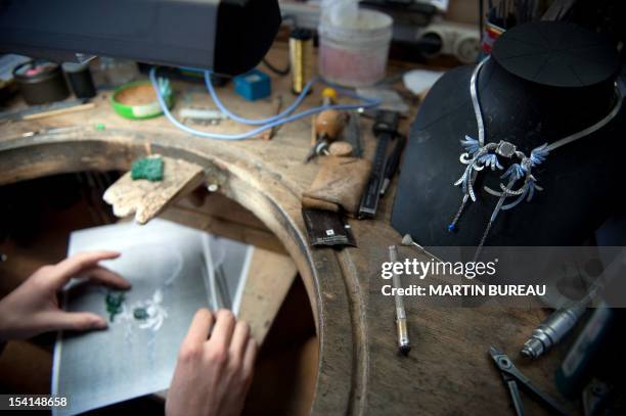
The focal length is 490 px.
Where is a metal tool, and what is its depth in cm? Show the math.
Position in the image: (399, 307)
Endpoints: (392, 245), (405, 355)
Apparent size = √((405 − 392)² + (355 − 245)²) = 111 px
Real size ≈ 10.4 cm
Depth = focal length × real size / apparent size = 490 × 10.4 / 111 = 45.9 cm
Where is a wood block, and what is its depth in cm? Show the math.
Position in the image: (153, 191)
Endpoints: (113, 206), (203, 171)
Apparent size = √((203 − 113)² + (206 − 171)²) = 97 px
Real size ≈ 12.1 cm
Depth = focal length × real size / apparent size = 490 × 12.1 / 97 = 61.1 cm
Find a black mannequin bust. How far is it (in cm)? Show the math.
Position in the image: (527, 119)
Endpoints: (414, 239), (617, 53)
Apparent size = √((617 − 414)² + (239 − 53)²) = 275 px
Real size ≈ 25.5 cm
Depth = focal length × real size / apparent size = 490 × 25.5 / 275 = 45.4 cm
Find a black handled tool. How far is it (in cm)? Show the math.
Position in the image: (379, 160)
Endpoints: (366, 217), (390, 111)
Apparent size = √((390 − 366)² + (217 − 111)²) = 109 px
Real size ≈ 14.4 cm
Depth = focal length × real size / apparent size = 490 × 14.4 / 109 = 64.7 cm
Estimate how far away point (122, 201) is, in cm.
59.2
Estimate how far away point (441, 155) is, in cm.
48.6
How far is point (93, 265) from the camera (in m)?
0.686
